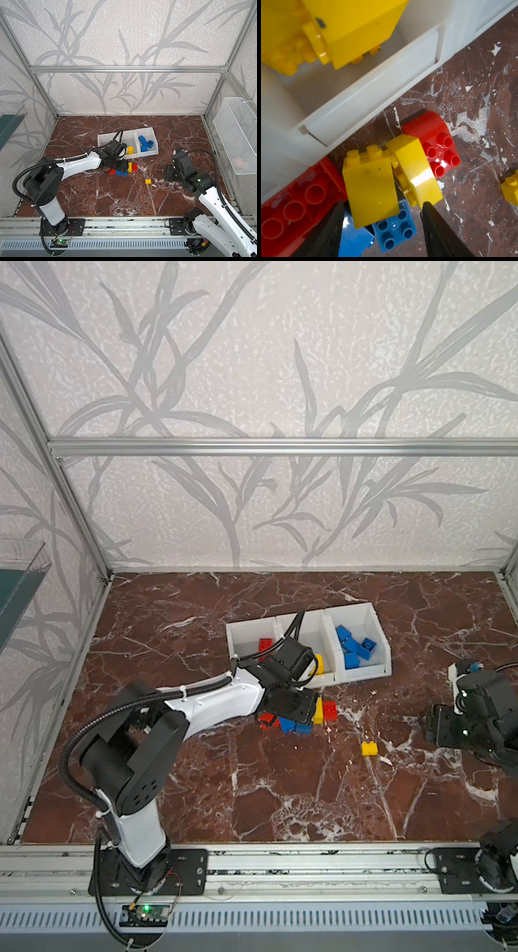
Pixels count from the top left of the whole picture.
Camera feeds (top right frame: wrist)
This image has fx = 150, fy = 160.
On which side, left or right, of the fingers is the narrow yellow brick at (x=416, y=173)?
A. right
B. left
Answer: A.
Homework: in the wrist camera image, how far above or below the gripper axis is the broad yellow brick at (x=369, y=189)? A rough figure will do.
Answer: Up: 0.01 metres.
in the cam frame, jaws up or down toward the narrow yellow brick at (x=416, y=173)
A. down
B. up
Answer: B.
